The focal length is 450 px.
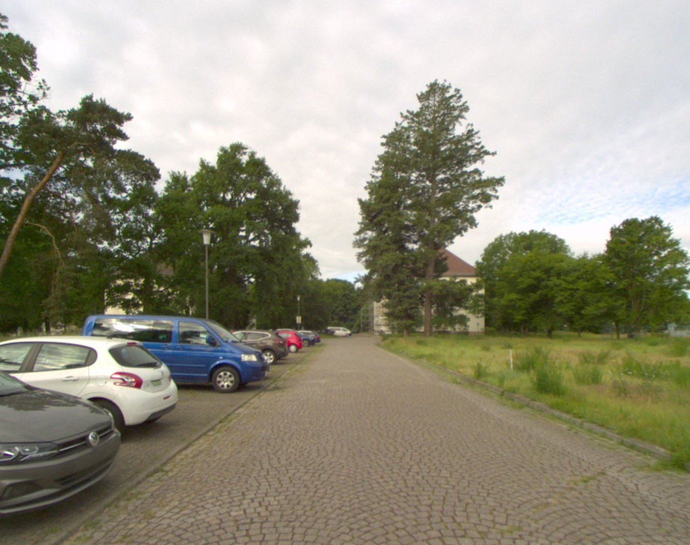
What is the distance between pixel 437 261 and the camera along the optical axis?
2101 inches

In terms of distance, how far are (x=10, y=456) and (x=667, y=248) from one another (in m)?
49.8

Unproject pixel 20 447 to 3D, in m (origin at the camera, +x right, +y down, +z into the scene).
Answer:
(-2.59, 1.40, 3.49)

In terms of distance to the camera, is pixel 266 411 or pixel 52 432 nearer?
pixel 52 432

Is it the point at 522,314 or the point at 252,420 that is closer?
the point at 252,420

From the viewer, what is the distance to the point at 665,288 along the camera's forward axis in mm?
37835

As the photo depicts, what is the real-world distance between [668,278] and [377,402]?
37708mm

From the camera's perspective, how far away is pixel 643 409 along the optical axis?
804 cm

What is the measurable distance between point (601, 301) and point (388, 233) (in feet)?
79.5

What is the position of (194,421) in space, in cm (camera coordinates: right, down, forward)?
(-283, 283, 828)

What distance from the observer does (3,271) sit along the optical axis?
33442 mm

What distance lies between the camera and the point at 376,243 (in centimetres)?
5199

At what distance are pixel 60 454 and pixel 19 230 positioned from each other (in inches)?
1482

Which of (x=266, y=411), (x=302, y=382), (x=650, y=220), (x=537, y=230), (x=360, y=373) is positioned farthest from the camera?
(x=537, y=230)

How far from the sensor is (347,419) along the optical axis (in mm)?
8098

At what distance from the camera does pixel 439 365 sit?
18757 millimetres

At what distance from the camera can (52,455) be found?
140 inches

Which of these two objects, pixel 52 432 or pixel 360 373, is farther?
pixel 360 373

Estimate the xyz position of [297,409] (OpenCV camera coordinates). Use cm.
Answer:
(-97, 288, 919)

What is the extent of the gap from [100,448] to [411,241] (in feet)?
166

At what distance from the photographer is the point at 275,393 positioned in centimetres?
1232

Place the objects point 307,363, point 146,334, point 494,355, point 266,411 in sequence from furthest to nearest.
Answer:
point 494,355, point 307,363, point 146,334, point 266,411

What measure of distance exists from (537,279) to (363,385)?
47.6 meters
